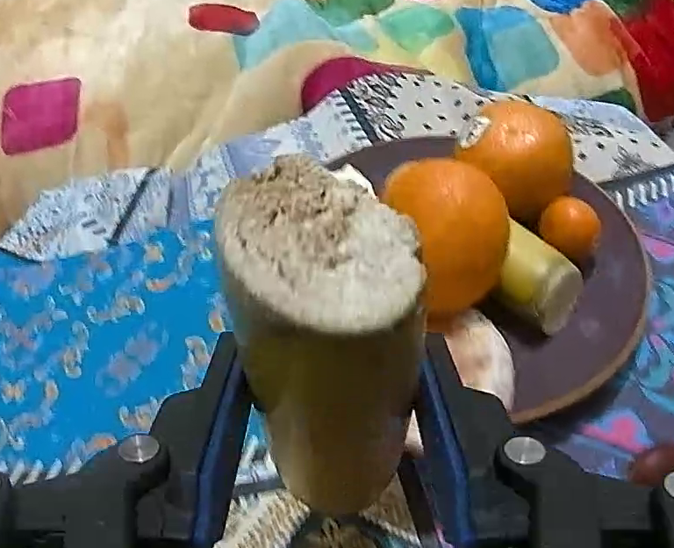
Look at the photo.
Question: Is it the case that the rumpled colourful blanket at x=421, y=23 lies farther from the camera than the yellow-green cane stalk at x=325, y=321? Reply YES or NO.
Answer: YES.

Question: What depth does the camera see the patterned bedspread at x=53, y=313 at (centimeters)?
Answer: 26.1 centimetres.

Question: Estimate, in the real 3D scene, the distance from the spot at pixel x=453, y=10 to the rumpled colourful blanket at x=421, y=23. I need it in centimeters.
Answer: 4.6 centimetres.

